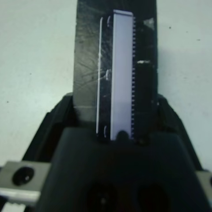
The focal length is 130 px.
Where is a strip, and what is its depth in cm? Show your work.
Position in the image: (123, 75)
Edges: (112, 74), (132, 75)
Apparent size = √((132 − 112)² + (75 − 74)²) = 20 px
Physical size ≈ 1.4 cm
Distance from the camera = focal length × physical size ÷ apparent size = 130 × 1.4 ÷ 20 = 9.1 cm
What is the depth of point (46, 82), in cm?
11.3
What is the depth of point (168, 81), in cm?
11.6
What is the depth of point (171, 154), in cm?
5.1
